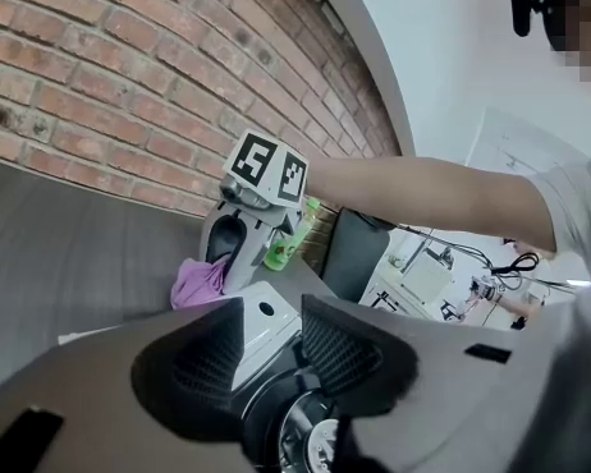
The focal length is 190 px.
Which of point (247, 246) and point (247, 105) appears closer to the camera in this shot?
point (247, 246)

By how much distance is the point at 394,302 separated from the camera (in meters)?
1.305

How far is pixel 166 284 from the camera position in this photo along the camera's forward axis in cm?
26.6

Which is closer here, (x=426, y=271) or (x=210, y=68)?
(x=210, y=68)

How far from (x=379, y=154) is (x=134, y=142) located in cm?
101.8

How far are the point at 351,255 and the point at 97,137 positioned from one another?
0.994m

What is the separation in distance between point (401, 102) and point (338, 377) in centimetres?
81.0

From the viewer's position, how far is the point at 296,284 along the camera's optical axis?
1.732ft

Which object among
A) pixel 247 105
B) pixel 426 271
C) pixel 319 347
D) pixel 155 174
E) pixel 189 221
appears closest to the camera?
pixel 319 347

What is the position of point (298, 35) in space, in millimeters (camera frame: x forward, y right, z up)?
(330, 26, 499)

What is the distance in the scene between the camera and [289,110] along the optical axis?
46.3 centimetres

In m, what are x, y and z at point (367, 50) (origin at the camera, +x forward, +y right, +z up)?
(0.395, 0.232, 0.523)

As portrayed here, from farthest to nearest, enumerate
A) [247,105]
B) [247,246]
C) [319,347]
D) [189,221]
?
[189,221] → [247,105] → [247,246] → [319,347]

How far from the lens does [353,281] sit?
1023 millimetres

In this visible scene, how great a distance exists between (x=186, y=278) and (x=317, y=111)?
579 mm

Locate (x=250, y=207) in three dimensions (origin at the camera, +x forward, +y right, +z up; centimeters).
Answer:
(22.2, -5.4, 3.4)

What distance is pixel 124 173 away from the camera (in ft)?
0.985

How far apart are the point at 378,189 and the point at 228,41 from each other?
1.370 feet

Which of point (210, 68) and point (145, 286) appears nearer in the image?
point (145, 286)

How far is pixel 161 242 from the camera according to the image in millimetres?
326

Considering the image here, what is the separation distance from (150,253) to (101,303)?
13.2 cm

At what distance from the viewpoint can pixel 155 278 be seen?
0.848 ft

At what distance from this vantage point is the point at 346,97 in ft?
1.825
